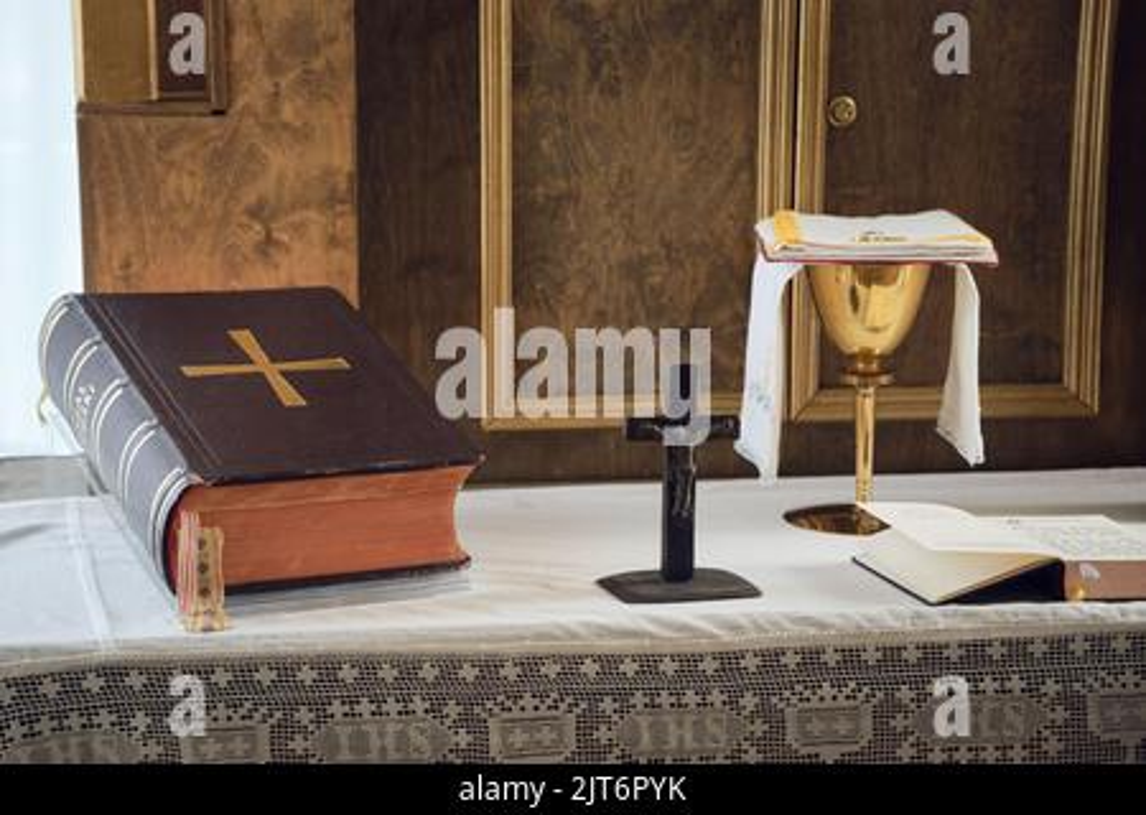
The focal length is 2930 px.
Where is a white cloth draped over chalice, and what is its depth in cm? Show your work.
Position in the image: (859, 248)
Endpoints: (747, 360), (997, 263)
Apparent size = sqrt((997 - 747)^2 + (360 - 263)^2) = 268 px
Physical size ≈ 20.3 cm
Distance = focal length * physical size / apparent size = 2930 * 20.3 / 268 = 221.9 cm
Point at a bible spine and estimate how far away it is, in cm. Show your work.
Position in the image: (113, 424)
Endpoints: (54, 306), (166, 574)
Apparent size = sqrt((166 - 54)^2 + (574 - 306)^2) = 290 px
Physical size ≈ 19.8 cm
Distance = focal length * physical size / apparent size = 2930 * 19.8 / 290 = 200.0 cm
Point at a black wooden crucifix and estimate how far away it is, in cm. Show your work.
Position in the image: (678, 510)
Endpoints: (676, 602), (683, 365)
Apparent size = sqrt((683 - 676)^2 + (602 - 365)^2) = 237 px
Physical size ≈ 16.3 cm
Distance = focal length * physical size / apparent size = 2930 * 16.3 / 237 = 201.5 cm
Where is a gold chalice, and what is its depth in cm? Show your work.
Position in the image: (869, 352)
Endpoints: (844, 533), (874, 266)
Apparent size = sqrt((874 - 844)^2 + (533 - 266)^2) = 269 px
Physical size ≈ 20.4 cm
Distance = focal length * physical size / apparent size = 2930 * 20.4 / 269 = 222.2 cm
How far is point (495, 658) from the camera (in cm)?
193.2
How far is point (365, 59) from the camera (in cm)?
251.5
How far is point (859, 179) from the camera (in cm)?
258.9
